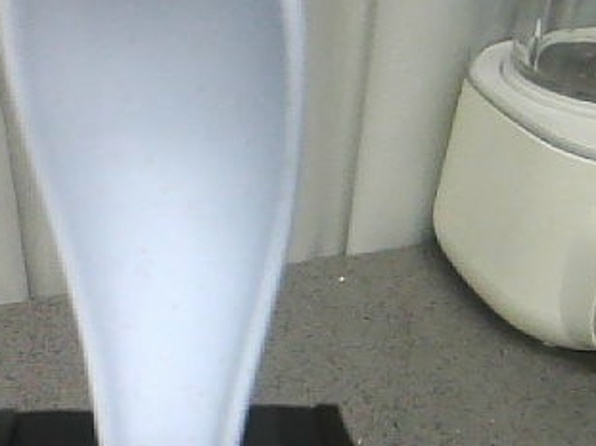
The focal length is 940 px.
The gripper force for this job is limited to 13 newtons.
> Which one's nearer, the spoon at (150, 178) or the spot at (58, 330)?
the spoon at (150, 178)
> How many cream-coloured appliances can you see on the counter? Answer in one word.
One
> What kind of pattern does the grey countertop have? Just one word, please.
Speckled
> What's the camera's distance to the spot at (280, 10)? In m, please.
0.100 metres
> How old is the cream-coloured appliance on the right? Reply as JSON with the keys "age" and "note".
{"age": null, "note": "The photo can't show how old the appliance is."}
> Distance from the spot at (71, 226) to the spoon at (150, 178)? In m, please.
0.010 metres
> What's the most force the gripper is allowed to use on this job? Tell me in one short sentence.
The gripper may use at most 13 newtons.
